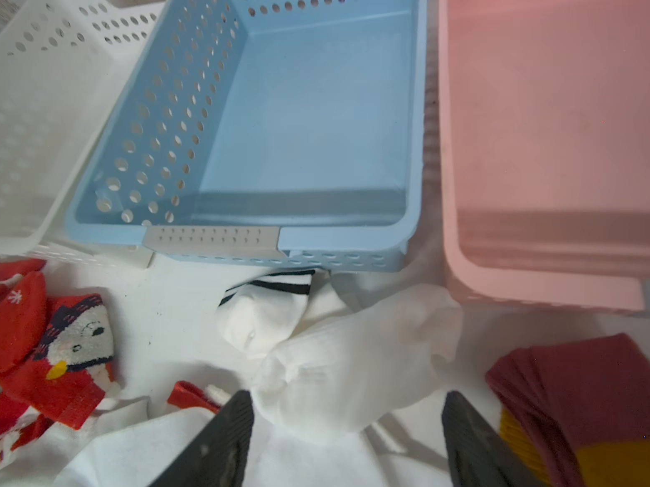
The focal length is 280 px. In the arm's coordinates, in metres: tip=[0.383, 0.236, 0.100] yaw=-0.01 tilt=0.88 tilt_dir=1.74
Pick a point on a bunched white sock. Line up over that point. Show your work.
Bunched white sock: pixel (351, 358)
Where the gripper would land: (367, 396)
Gap right in the picture ≈ -0.007 m
Gap up in the picture ≈ 0.017 m
Picture right, in the arm's axes = (cos(yaw), sin(yaw)) = (cos(-0.01), sin(-0.01)) = (1.000, -0.010)
Picture up, in the arm's axes = (-sin(yaw), cos(yaw)) = (0.010, 1.000)
Move = gap right × picture right + gap up × picture up = -0.007 × (1.000, -0.010) + 0.017 × (0.010, 1.000) = (-0.007, 0.017) m
Target = tip + move = (0.383, 0.236) + (-0.007, 0.017) = (0.376, 0.253) m
Distance to move = √((-0.007)² + 0.017²) = 0.018 m
Already lined up (within 0.02 m)? 0.018 < 0.02, so yes
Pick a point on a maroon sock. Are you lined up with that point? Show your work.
Maroon sock: pixel (614, 388)
Where the gripper would land: (367, 396)
Gap right in the picture ≈ 0.108 m
Gap up in the picture ≈ 0.005 m
Picture right, in the arm's axes = (cos(yaw), sin(yaw)) = (cos(-0.01), sin(-0.01)) = (1.000, -0.010)
Picture up, in the arm's axes = (-sin(yaw), cos(yaw)) = (0.010, 1.000)
Move = gap right × picture right + gap up × picture up = 0.108 × (1.000, -0.010) + 0.005 × (0.010, 1.000) = (0.108, 0.004) m
Target = tip + move = (0.383, 0.236) + (0.108, 0.004) = (0.491, 0.240) m
Distance to move = √(0.108² + 0.004²) = 0.108 m
Lined up (within 0.02 m)? 0.108 ≥ 0.02, so no
